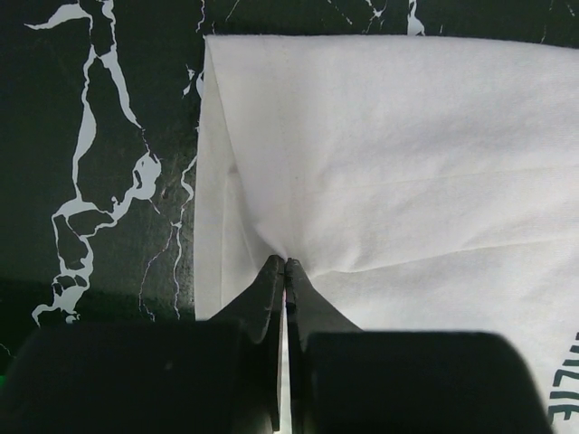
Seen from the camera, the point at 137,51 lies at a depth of 0.133 m.
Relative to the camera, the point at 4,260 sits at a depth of 0.157 m.
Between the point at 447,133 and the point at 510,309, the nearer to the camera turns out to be the point at 447,133.
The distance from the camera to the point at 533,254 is 0.161 m.
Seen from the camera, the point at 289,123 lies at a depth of 0.137 m.
